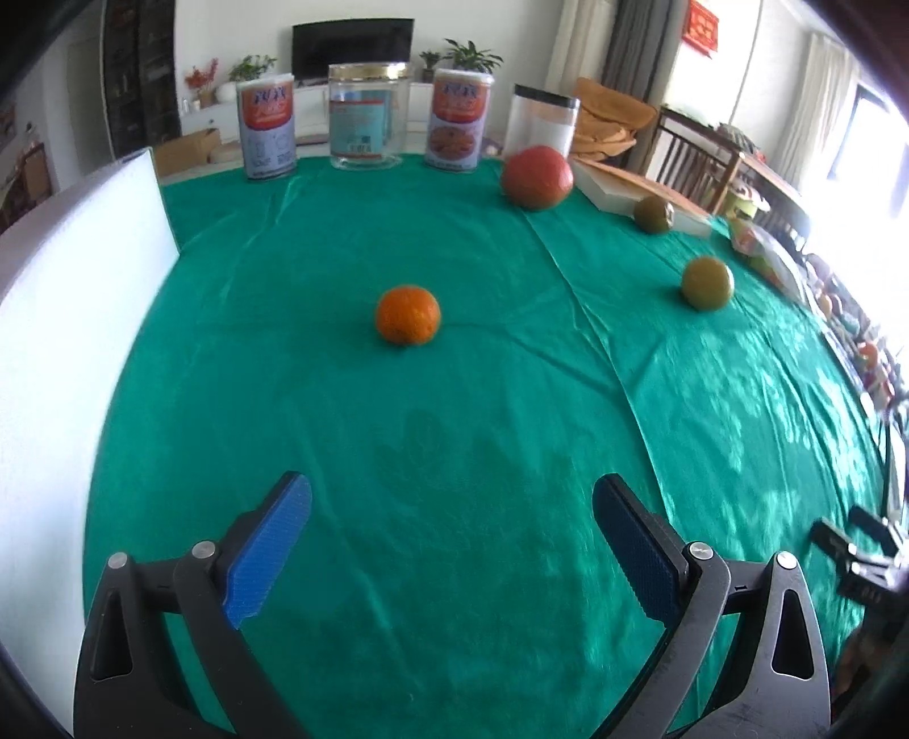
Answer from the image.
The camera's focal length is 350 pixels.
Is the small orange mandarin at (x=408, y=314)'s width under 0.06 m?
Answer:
Yes
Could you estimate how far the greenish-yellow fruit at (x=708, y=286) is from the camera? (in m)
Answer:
0.227 m
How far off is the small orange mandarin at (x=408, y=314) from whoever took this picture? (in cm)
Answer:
16.9 cm
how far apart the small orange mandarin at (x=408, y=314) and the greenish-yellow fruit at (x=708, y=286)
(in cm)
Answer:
24.6 cm
